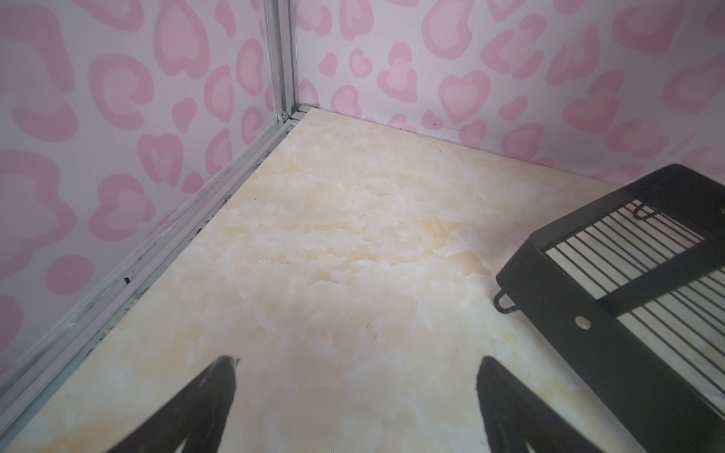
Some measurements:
Operator: Between the point at (254, 231) and the rack at (588, 325), what's the distance? Give it in cm. Answer in JSON.
Robot: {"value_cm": 27.2}
Operator: Tell me the distance from the viewpoint to the rack at (588, 325). Give it in cm. Answer in JSON.
Robot: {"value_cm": 16.1}
Operator: Let me know the depth of the point at (620, 176). Give it in cm. Answer in JSON.
Robot: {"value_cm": 39.9}
Operator: Determine whether the point at (152, 406) is located at a distance greater than 40 centimeters from the camera. Answer in JSON.
Robot: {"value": false}
Operator: Compute the norm of the vector from the point at (620, 176) to the point at (595, 77). Give it in cm. Answer in JSON.
Robot: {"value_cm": 16.3}
